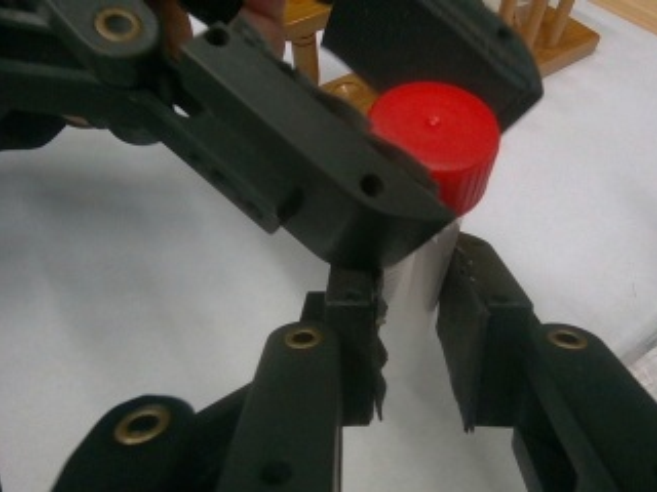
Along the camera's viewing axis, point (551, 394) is six centimetres out.
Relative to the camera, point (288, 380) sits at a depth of six centimetres.
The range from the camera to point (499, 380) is eight centimetres.
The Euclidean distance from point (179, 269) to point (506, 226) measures eighteen centimetres.
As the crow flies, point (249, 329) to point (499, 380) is sixteen centimetres.
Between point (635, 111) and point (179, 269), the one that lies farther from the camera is point (635, 111).
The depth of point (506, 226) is twenty-four centimetres.
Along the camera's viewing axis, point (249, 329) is twenty-two centimetres out.
